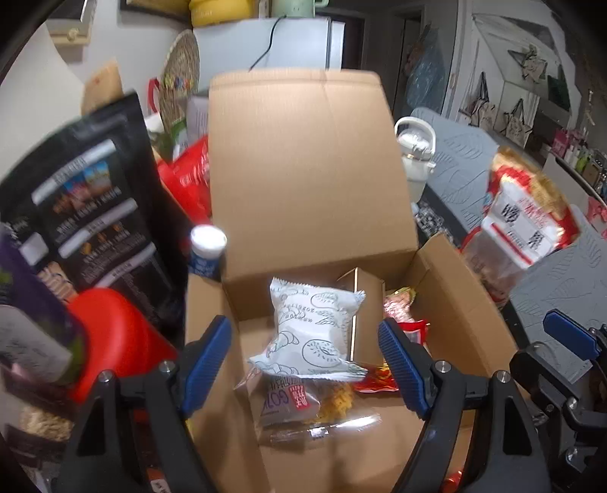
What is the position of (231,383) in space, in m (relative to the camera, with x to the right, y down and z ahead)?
(-0.059, 0.105, 0.166)

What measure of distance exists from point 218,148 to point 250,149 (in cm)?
3.4

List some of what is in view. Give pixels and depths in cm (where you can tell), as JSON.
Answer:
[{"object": "small white-capped bottle", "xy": [207, 250], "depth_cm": 19.1}, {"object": "open cardboard box", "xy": [311, 159], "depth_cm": 23.5}, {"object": "gold carton", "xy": [366, 303], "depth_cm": 22.3}, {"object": "black bag", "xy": [95, 212]}, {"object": "red container", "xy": [118, 334], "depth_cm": 11.2}, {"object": "white pastry packet", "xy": [315, 334], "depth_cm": 15.8}]

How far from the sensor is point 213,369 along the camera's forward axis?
85 mm

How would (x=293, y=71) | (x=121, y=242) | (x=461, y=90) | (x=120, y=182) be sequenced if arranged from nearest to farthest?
(x=120, y=182) → (x=121, y=242) → (x=293, y=71) → (x=461, y=90)

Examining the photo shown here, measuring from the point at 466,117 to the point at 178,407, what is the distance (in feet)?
6.957

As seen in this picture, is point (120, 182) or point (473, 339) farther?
point (473, 339)

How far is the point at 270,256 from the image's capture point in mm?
231

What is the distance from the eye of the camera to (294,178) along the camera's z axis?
0.232 metres

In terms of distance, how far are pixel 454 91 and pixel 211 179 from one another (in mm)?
1913

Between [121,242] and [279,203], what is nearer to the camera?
[121,242]

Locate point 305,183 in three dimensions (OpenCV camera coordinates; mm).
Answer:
(2, -76, 234)

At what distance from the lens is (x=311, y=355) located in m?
0.151

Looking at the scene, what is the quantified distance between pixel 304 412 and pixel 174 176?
228 millimetres

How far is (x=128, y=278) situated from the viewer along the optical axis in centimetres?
17.5

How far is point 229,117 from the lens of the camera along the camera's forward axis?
0.710ft

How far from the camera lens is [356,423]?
0.182 metres

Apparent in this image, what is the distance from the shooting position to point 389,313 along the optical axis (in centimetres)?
25.2
